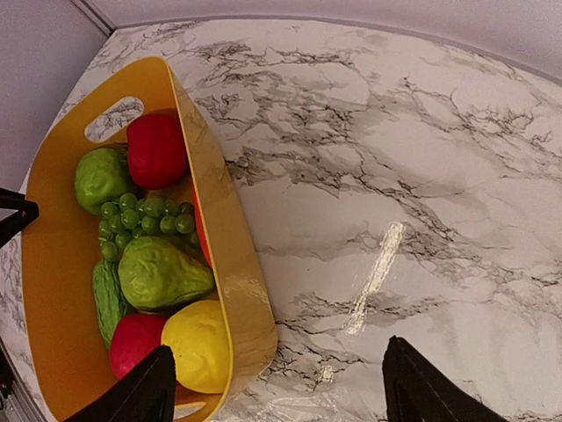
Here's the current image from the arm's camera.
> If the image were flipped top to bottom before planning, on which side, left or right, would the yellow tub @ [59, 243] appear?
left
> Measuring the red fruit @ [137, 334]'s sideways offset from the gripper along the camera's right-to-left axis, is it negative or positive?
positive
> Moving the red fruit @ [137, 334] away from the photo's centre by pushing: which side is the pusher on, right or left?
right
